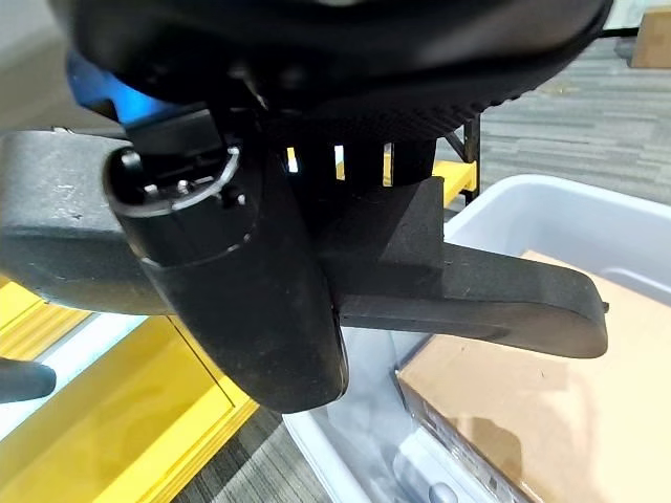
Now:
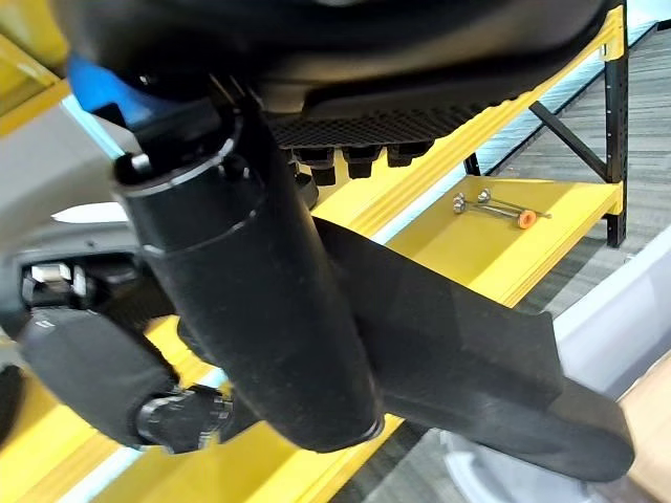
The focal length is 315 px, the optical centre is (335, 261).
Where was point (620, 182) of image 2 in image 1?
[473, 162]
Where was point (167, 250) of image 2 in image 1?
on the gripper
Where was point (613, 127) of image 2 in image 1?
hidden
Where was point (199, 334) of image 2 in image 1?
on the gripper
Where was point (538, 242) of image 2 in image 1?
hidden
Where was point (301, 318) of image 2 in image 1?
on the gripper
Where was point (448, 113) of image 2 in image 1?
on the gripper
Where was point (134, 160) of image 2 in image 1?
on the gripper
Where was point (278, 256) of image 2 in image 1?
on the gripper
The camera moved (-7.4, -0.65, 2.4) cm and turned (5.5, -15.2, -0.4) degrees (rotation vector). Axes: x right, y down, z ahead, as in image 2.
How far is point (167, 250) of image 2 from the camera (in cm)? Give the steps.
Same point in image 1: it moves with the camera, so can't triangulate
Depth ≈ 5.5 cm
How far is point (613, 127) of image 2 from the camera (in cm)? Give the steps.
Same point in image 1: hidden, so can't triangulate
Depth ≈ 70.0 cm
